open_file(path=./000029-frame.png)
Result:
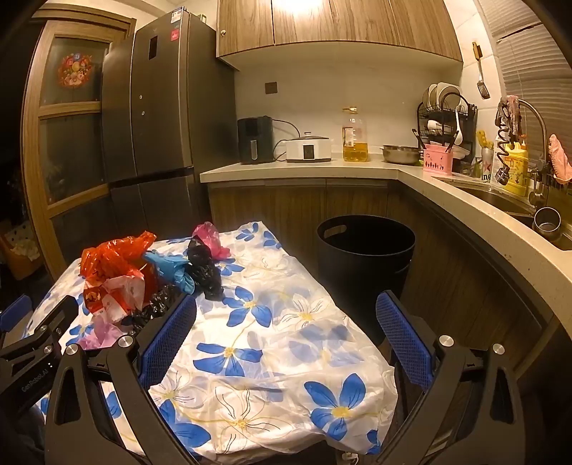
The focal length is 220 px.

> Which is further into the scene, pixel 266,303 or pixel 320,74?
Pixel 320,74.
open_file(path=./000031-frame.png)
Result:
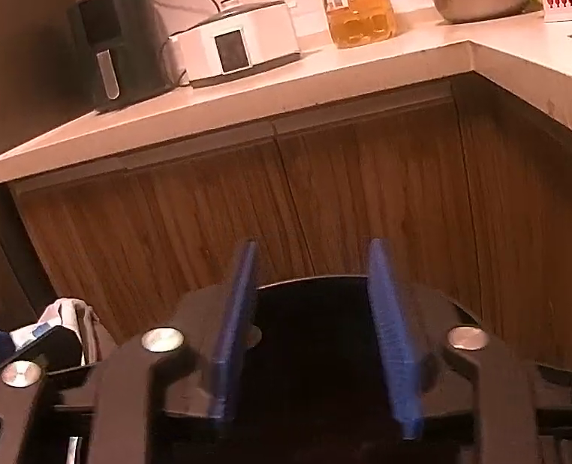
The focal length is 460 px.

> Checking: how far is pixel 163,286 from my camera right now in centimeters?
Close to 92.7 cm.
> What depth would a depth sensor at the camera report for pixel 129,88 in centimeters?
The camera is 104.5 cm from pixel 129,88.
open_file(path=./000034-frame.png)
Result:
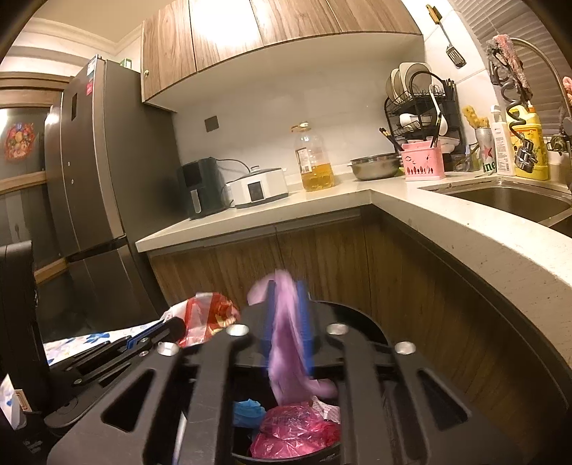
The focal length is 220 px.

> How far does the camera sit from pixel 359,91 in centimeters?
Maybe 105.6 cm.
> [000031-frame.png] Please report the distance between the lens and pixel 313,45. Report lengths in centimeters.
Estimated at 111.1 cm.
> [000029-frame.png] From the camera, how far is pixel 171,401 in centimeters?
Maybe 19.7 cm.
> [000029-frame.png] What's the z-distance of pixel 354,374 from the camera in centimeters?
I'd say 23.4 cm.
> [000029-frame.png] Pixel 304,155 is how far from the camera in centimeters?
That's 117.0 cm.
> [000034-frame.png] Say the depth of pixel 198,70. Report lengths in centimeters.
That's 80.0 cm.
